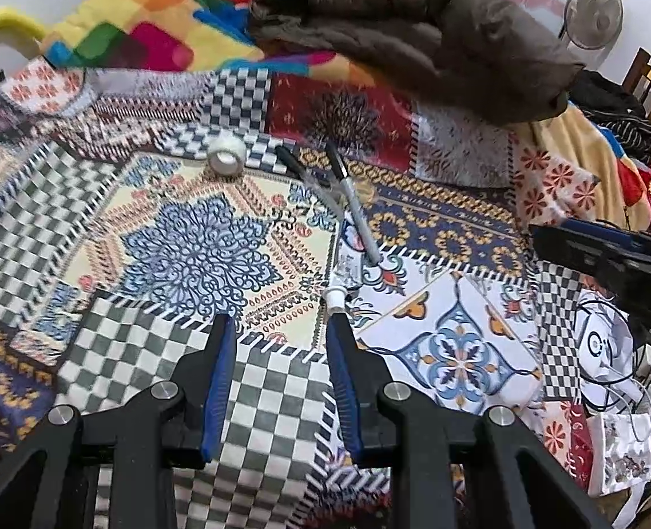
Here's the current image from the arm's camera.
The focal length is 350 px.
Q1. Is pixel (39, 222) nearer than 0.5 metres to the camera or not?
a) No
b) Yes
A1. b

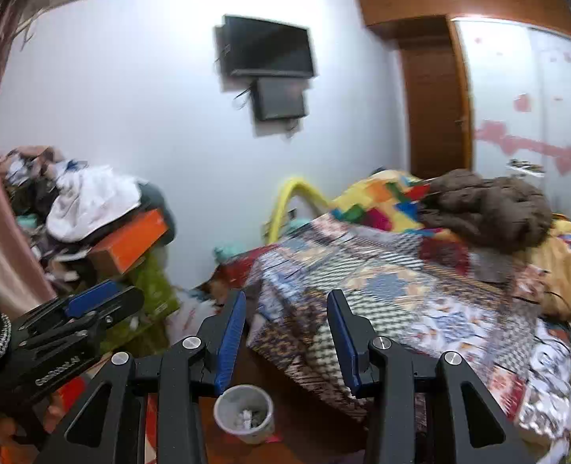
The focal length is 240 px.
Q2. Is pixel (115, 188) nearer than 1 metre to the camera or not?
a) No
b) Yes
A2. b

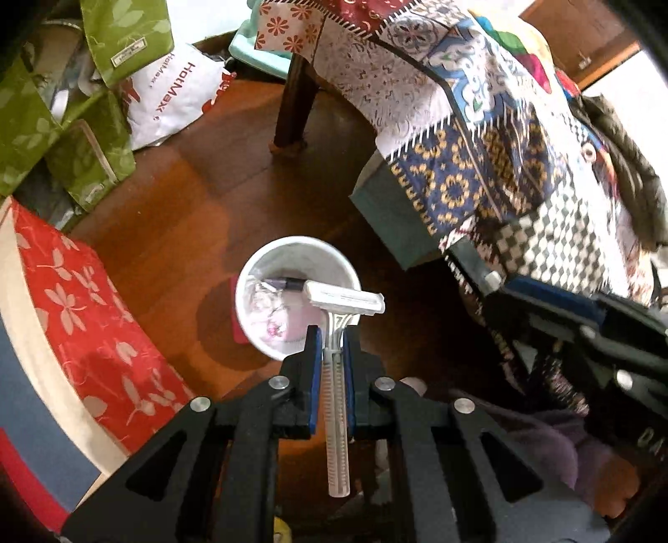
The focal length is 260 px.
Q3. Is pixel (246, 191) nearer than 0.25 metres to the camera or not?
a) Yes
b) No
A3. b

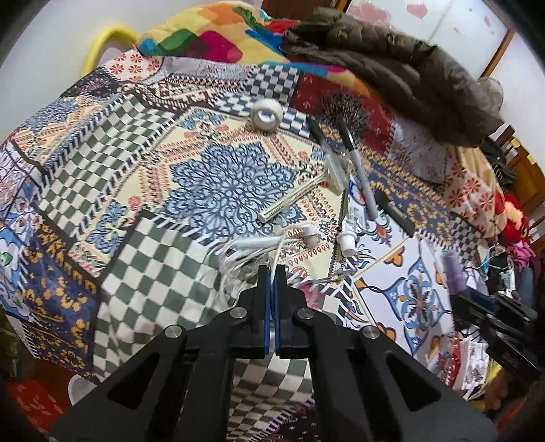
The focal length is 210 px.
Q4. Is pixel (234, 171) nearer than 0.4 metres to the camera or not?
a) No
b) Yes
A4. b

